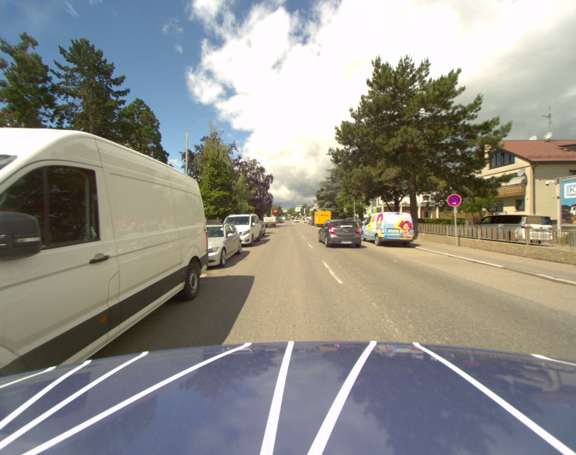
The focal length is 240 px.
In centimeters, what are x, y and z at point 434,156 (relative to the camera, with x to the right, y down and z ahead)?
(1082, -525, 1759)

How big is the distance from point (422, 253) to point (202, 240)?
1024 cm

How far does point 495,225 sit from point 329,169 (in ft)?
128

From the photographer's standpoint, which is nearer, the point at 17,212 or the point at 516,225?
the point at 17,212

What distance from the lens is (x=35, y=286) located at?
6.09 ft

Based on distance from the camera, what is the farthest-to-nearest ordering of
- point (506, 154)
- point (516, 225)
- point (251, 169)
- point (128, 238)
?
point (251, 169) → point (506, 154) → point (516, 225) → point (128, 238)

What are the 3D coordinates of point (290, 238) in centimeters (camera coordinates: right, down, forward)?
(23, 88, 1897)

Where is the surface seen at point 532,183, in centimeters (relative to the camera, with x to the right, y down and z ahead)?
(2313, -418, 2247)

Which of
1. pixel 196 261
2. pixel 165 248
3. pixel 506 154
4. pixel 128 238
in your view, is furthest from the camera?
pixel 506 154

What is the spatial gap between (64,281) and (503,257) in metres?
12.8

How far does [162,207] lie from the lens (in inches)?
153

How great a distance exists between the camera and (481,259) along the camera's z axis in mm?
9261

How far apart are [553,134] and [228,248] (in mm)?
37217

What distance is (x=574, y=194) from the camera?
1617cm

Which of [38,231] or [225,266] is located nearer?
[38,231]

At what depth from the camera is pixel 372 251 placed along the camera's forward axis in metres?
11.7

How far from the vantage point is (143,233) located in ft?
10.8

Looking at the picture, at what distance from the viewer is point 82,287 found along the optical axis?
2273 mm

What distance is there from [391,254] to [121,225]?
34.2 ft

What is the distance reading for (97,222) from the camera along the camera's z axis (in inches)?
99.1

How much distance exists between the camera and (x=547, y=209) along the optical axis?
22.6 meters

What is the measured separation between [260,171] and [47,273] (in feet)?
150
